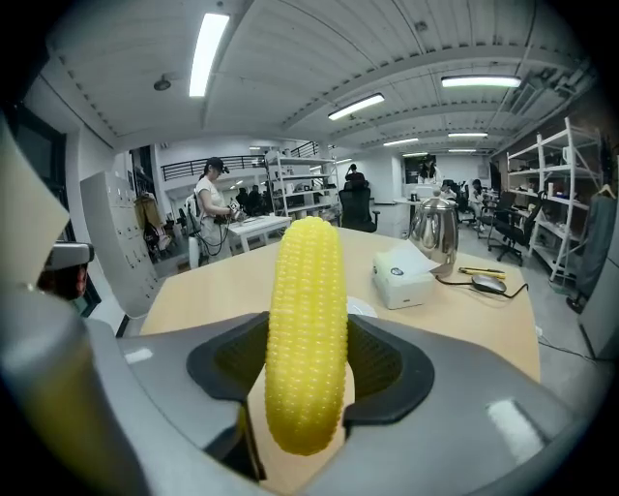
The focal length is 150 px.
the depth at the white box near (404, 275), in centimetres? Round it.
25 centimetres, roughly.
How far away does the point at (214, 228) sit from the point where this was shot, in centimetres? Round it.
I'd say 136 centimetres.
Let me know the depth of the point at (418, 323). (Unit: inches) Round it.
The depth is 9 inches.
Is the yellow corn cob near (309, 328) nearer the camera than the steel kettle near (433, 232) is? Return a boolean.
true
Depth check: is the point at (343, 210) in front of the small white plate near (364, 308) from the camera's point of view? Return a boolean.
false
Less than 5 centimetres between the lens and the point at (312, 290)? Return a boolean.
false
